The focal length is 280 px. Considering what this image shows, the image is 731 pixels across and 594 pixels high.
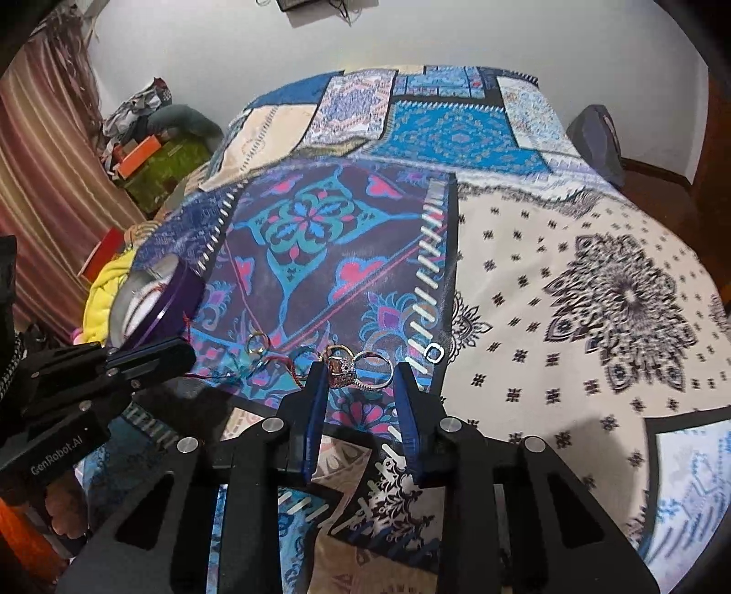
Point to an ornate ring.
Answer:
(340, 363)

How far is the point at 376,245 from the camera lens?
0.575 feet

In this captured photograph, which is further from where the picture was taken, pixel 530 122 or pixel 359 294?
pixel 530 122

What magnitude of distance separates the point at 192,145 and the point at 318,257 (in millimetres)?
1740

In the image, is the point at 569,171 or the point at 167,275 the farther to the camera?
the point at 569,171

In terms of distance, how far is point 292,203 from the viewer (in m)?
0.218

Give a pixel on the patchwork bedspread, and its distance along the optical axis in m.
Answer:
(570, 283), 0.114 m

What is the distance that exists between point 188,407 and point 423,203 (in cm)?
21.2

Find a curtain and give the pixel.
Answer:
[46, 160]

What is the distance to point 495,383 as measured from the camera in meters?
0.109

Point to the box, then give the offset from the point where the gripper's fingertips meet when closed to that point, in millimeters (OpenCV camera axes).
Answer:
[169,300], offset (-142, -38, 51)

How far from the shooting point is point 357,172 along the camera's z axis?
0.768 feet

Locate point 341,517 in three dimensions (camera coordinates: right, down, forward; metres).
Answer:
(-0.007, 0.098, 0.102)

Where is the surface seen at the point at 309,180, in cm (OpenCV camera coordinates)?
(-4.2, -10.9, 23.4)

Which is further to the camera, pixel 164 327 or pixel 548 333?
pixel 164 327

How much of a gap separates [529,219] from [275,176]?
228mm

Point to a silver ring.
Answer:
(376, 368)

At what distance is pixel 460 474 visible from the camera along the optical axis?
2.28 inches

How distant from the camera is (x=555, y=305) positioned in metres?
0.112

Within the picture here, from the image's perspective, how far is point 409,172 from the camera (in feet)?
0.750

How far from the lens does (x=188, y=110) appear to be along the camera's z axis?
1.105 meters

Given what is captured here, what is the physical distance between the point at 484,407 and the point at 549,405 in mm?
30
